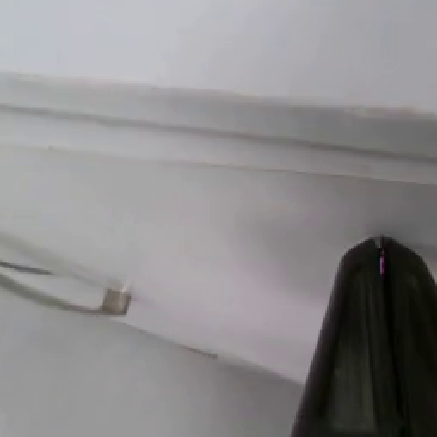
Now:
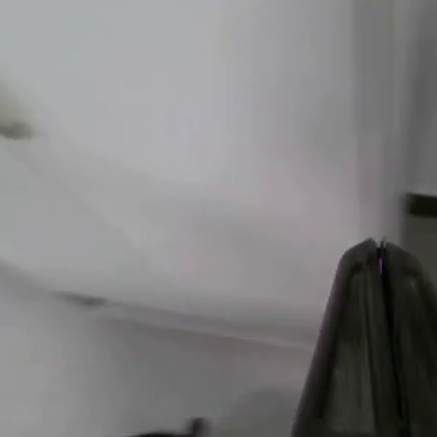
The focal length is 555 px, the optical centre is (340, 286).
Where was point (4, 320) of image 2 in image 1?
[134, 362]
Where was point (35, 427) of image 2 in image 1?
out of view
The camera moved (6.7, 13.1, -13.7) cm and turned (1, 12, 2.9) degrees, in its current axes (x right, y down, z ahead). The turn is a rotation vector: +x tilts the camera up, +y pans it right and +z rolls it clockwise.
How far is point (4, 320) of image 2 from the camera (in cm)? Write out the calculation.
Same point in image 1: (134, 362)
Lens distortion: too large to triangulate
Depth ~ 118.0 cm
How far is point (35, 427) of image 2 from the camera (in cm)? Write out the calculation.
Same point in image 1: out of view, so can't triangulate
Depth ~ 109.8 cm
